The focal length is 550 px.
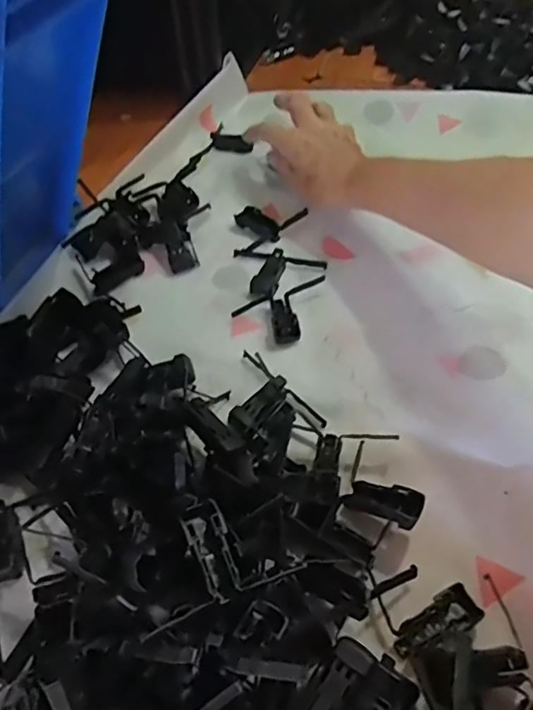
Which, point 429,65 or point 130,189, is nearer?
point 130,189

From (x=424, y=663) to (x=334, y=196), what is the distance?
13.83 inches

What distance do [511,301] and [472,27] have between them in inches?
18.25

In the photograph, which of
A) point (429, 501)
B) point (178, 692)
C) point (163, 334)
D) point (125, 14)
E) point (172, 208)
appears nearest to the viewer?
point (178, 692)

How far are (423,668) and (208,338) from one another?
265 millimetres

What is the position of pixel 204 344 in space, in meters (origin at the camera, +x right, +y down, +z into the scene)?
(-0.049, -0.008, 0.433)

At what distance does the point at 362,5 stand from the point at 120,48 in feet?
1.167

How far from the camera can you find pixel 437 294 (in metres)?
0.449

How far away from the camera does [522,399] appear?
377 mm

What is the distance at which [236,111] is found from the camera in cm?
67.8

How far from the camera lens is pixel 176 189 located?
55.1cm

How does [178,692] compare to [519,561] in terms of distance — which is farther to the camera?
[519,561]

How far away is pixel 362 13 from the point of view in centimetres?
76.4

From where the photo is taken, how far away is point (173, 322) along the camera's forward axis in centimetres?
44.9

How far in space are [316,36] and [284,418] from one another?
0.637 m

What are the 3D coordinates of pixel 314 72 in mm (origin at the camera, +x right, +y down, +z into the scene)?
(63, -369, 720)

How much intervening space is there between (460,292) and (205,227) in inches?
9.39

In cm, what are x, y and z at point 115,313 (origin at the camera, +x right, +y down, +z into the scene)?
(-12.5, -3.4, 45.6)

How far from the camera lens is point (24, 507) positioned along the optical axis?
1.177 ft

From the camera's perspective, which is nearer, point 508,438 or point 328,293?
point 508,438

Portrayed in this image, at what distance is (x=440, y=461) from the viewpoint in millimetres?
362

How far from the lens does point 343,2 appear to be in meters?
0.771

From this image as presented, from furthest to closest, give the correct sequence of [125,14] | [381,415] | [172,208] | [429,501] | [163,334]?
[125,14] > [172,208] > [163,334] > [381,415] > [429,501]
